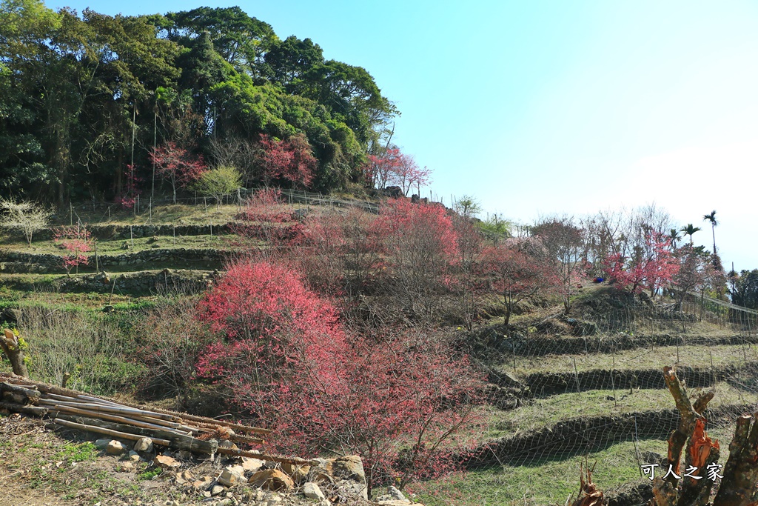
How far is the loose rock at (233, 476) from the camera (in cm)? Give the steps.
Opposite edges: (217, 480), (243, 471)
Actual size: about 28.1 cm
Apparent size = sqrt((243 - 217)^2 + (480 - 471)^2) = 28 px
Focal length: about 480 px
Distance = focal length * actual size / apparent size = 480 * 28.1 / 28 = 481.7 cm
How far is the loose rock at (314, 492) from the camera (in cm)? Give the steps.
Opposite edges: (302, 491), (324, 495)
Actual size: about 22.8 cm
Apparent size = sqrt((324 - 302)^2 + (495 - 491)^2) = 22 px
Distance = focal length * actual size / apparent size = 480 * 22.8 / 22 = 497.5 cm
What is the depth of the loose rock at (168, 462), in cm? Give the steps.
Opposite edges: (154, 458), (180, 466)
Actual size: about 29.5 cm
Apparent size = sqrt((180 - 154)^2 + (466 - 458)^2) = 27 px
Distance = focal length * actual size / apparent size = 480 * 29.5 / 27 = 524.4 cm
